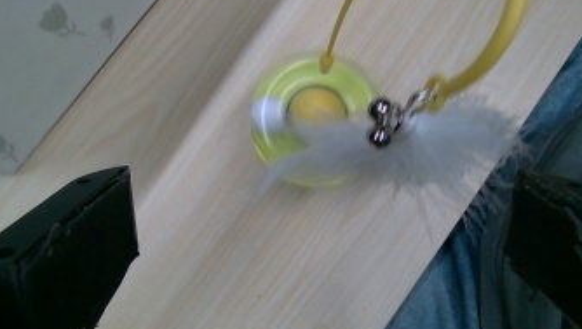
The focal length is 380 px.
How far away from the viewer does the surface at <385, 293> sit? 27.7 centimetres
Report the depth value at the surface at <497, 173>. 30.6 centimetres
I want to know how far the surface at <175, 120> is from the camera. 29.2 centimetres
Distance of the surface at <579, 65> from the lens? 32.2 centimetres
